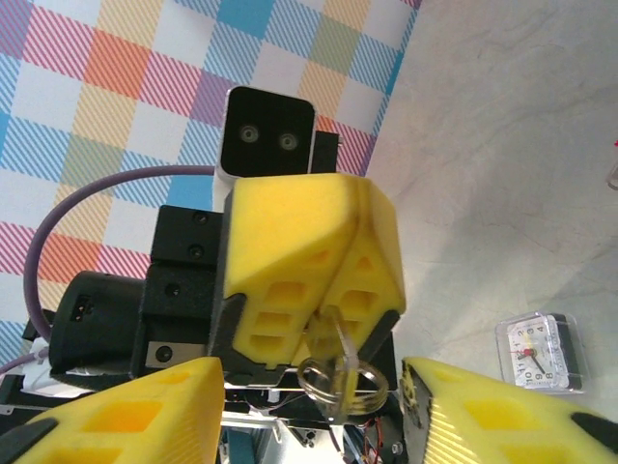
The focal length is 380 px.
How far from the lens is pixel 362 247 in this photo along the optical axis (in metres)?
0.09

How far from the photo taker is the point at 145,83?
2.123 ft

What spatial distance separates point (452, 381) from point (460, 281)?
15.15 inches

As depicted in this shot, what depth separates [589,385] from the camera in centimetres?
28.3

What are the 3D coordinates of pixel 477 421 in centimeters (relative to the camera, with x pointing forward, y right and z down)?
(7.0, 3.2, 3.5)

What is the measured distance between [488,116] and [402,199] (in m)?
0.17

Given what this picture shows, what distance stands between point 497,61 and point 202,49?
47.4cm

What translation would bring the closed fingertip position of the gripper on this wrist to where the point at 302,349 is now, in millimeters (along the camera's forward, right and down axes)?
(21, -2, 0)

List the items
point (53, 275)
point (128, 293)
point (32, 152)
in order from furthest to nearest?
1. point (53, 275)
2. point (32, 152)
3. point (128, 293)

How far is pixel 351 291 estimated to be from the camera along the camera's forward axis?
0.10 m

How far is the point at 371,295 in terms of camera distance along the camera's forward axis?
0.328ft

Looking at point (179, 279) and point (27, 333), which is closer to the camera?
point (179, 279)

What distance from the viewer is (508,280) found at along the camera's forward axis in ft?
1.22

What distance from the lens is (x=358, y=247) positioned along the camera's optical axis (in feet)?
0.28

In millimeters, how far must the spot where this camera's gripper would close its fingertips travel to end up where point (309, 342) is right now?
14

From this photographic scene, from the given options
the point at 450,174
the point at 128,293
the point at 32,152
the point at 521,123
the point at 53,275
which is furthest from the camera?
the point at 53,275

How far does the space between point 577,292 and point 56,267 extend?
29.70 inches

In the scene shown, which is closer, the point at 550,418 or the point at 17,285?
the point at 550,418

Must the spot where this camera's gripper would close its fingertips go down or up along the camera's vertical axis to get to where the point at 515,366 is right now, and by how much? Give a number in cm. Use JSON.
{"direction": "down", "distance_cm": 7.4}

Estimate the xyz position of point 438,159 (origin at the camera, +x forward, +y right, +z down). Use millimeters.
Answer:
(525, 187, -102)

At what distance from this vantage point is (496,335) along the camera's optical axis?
1.098ft

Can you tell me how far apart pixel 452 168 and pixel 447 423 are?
477mm

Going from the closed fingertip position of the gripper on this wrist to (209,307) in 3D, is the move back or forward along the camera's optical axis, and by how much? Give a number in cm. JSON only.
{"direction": "forward", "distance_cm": 5.1}

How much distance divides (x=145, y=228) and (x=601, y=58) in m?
0.68

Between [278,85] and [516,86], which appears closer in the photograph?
[516,86]

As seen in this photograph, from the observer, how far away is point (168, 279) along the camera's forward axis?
0.14 meters

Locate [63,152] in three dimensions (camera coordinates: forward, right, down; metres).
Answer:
(0.634, -0.406, -0.137)
